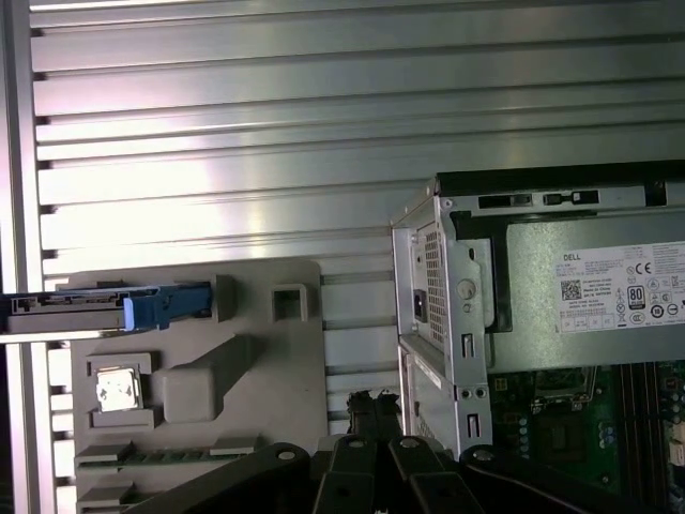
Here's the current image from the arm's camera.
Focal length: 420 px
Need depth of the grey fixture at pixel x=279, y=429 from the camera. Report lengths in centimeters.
about 36.2 cm
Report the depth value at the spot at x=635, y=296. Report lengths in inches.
about 8.5 in
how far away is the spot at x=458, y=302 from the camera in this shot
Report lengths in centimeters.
about 20.0 cm
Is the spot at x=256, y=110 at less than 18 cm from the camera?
no
